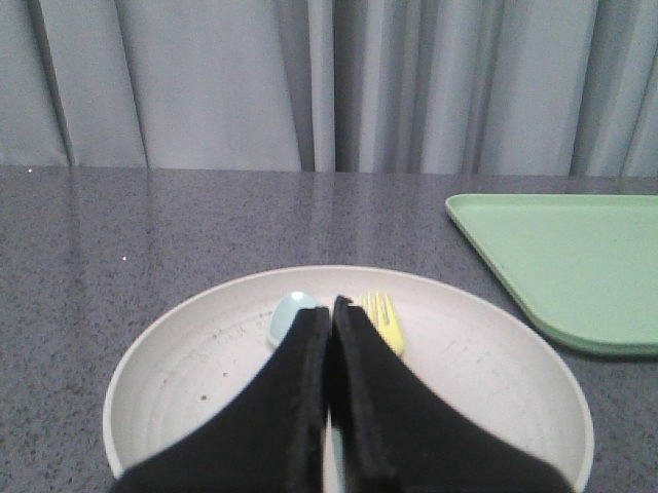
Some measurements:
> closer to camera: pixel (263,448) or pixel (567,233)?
pixel (263,448)
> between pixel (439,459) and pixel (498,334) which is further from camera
pixel (498,334)
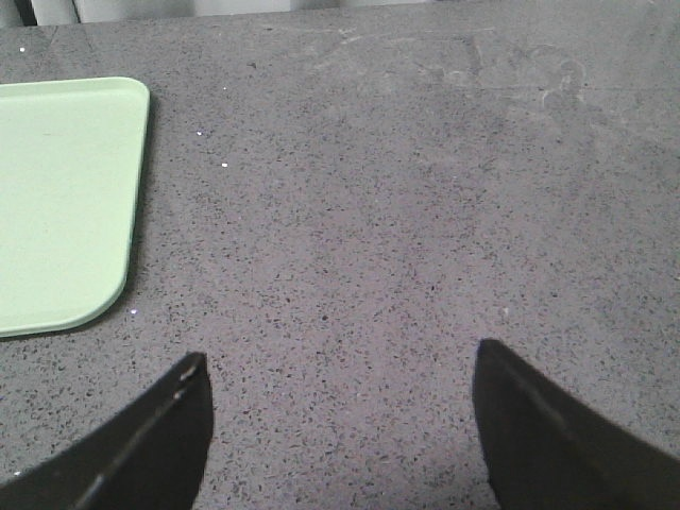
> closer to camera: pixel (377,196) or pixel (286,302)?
pixel (286,302)
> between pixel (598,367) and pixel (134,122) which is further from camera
pixel (134,122)
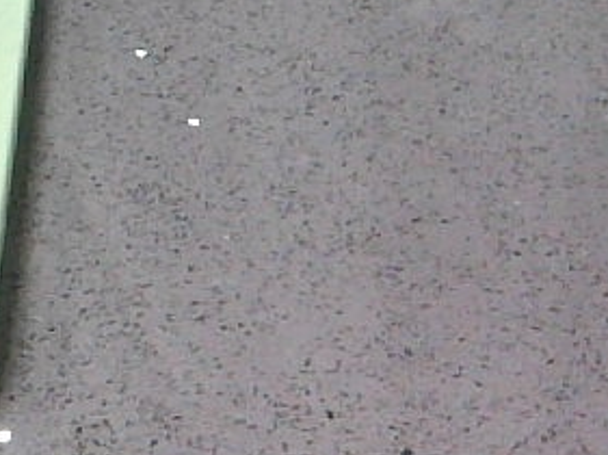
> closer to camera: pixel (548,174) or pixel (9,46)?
pixel (548,174)
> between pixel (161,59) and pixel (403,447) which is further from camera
pixel (161,59)
